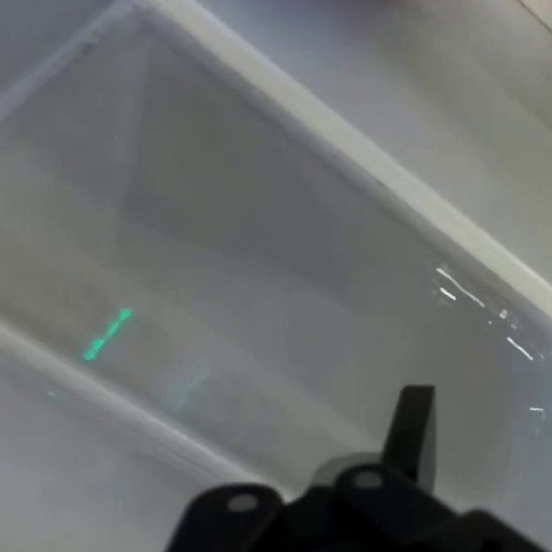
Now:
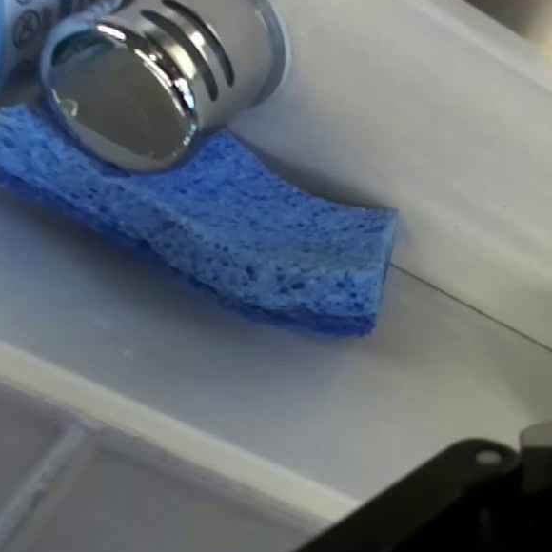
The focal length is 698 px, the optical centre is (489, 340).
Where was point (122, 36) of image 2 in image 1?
out of view
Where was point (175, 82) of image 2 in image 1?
out of view
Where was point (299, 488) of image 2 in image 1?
[308, 106]
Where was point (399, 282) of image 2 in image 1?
out of view
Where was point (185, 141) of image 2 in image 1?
out of view
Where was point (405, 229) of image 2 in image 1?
out of view
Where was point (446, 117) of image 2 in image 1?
out of view
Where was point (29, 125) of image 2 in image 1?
out of view
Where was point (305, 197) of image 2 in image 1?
out of view
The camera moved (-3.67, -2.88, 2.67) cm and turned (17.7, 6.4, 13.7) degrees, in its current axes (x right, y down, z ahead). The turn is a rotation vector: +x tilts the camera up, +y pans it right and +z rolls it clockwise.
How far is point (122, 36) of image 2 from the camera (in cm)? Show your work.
Same point in image 1: out of view, so can't triangulate
Depth by eye ~ 17.1 cm
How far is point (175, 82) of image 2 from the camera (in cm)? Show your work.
Same point in image 1: out of view, so can't triangulate
Depth by eye ~ 17.6 cm
